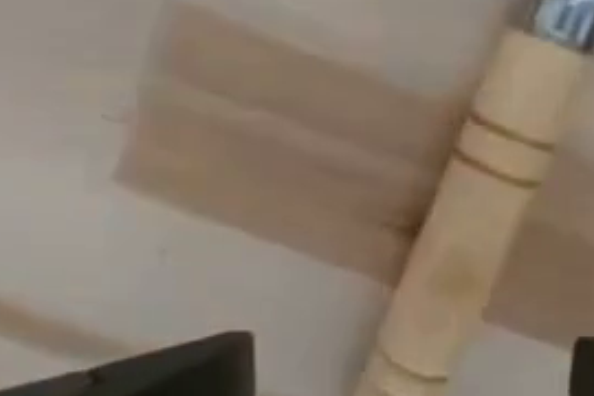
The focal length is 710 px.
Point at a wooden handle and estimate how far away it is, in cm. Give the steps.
Position in the image: (491, 181)
Edges: (418, 238), (498, 274)
Size in pixels = sqrt((498 - 418)^2 + (274 - 238)^2) = 88 px
Actual size: about 1.7 cm
Distance from the camera = focal length * actual size / size in pixels = 710 * 1.7 / 88 = 13.7 cm
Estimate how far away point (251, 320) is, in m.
0.15
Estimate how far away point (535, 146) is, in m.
0.13
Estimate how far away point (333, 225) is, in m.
0.15
